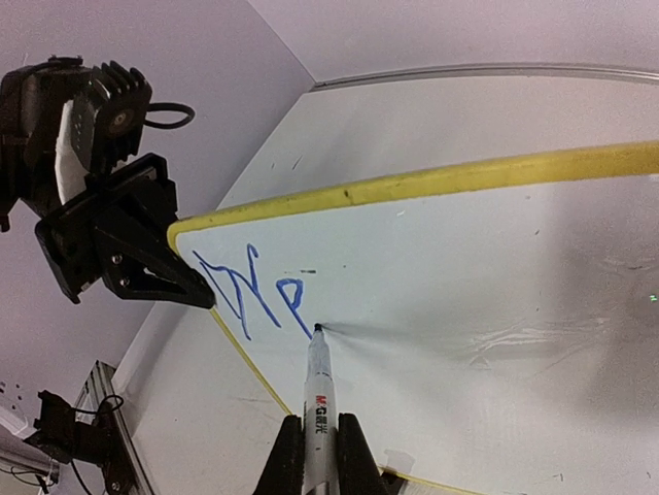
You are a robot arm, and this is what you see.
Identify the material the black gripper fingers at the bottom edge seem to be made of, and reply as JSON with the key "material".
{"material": "plastic"}

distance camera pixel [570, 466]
4.5 in.

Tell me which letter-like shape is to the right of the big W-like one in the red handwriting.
The handwriting is blue, not red, and the shape to the right looks like a P.

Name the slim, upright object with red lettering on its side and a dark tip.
a marker pen

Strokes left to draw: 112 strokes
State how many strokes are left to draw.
There are 112 strokes left to draw.

